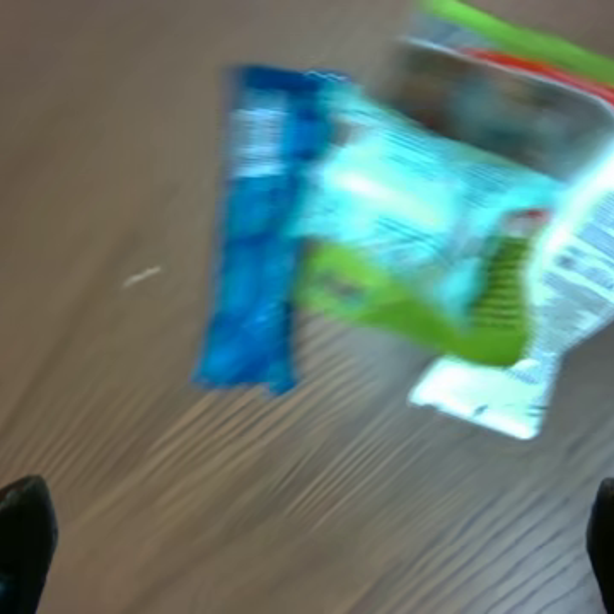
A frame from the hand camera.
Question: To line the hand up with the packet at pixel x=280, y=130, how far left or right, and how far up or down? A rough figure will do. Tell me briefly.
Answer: Go 23mm left and 32mm up.

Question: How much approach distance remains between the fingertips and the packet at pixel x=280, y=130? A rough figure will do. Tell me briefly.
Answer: The packet at pixel x=280, y=130: 246mm.

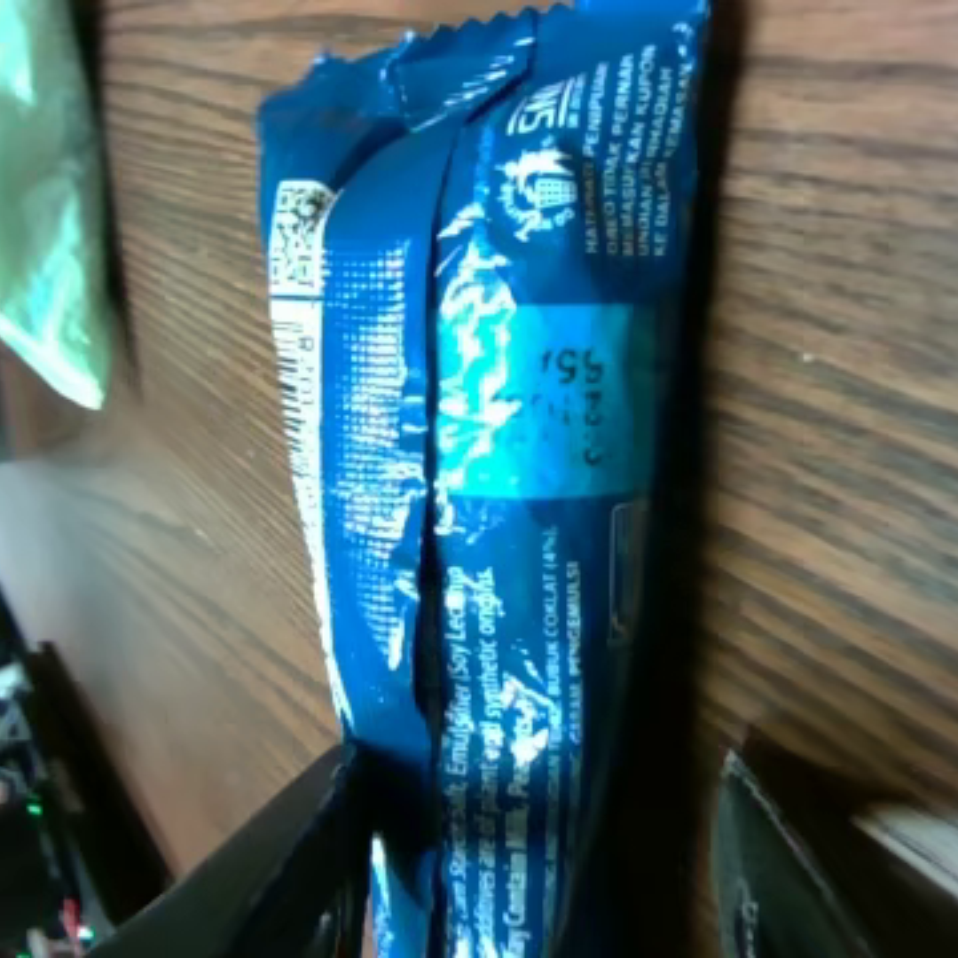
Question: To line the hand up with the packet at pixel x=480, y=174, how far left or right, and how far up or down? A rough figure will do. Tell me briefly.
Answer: Go 5mm left and 64mm up.

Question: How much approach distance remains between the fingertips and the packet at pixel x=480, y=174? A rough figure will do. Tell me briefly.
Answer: The packet at pixel x=480, y=174: 6mm.

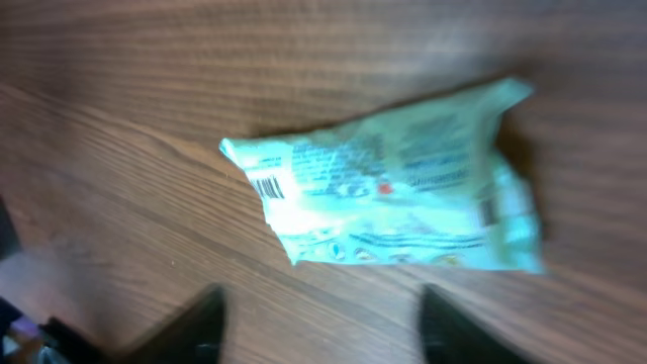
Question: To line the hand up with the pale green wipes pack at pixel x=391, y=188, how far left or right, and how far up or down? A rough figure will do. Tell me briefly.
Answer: Go 27mm right and 16mm up.

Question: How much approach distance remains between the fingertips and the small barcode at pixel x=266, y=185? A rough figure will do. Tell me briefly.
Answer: The small barcode at pixel x=266, y=185: 65mm.

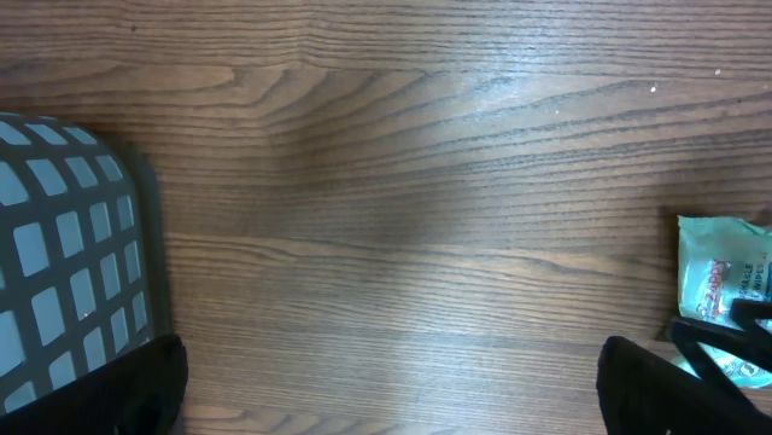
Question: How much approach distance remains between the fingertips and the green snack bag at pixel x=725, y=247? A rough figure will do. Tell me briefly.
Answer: The green snack bag at pixel x=725, y=247: 147mm.

